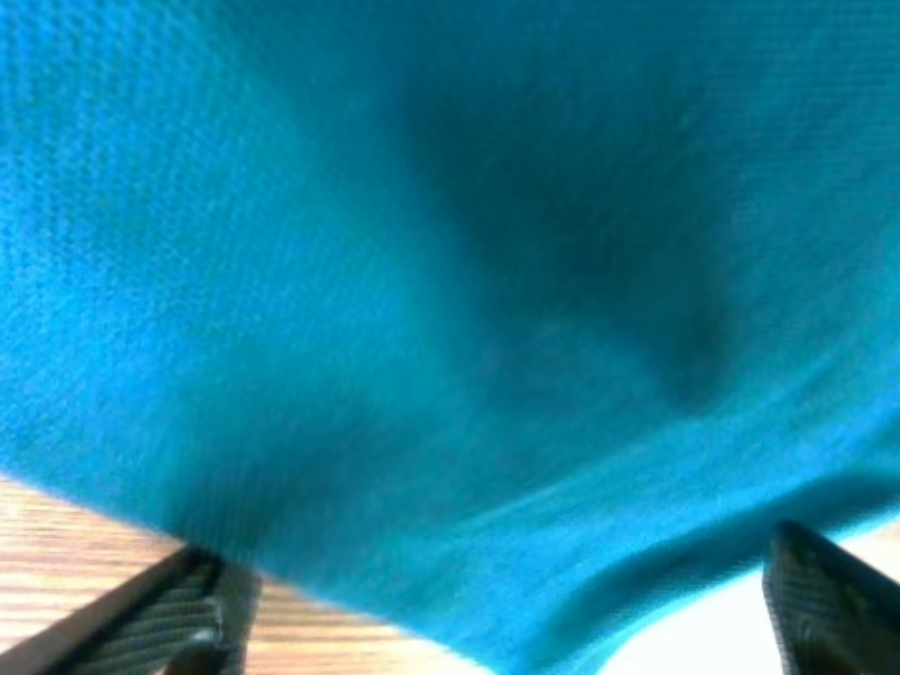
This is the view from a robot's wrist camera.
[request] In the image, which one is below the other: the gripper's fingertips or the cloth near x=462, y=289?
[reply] The gripper's fingertips.
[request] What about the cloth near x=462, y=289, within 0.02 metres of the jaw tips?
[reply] Nope.
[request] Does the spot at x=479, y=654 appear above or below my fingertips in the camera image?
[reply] Below.
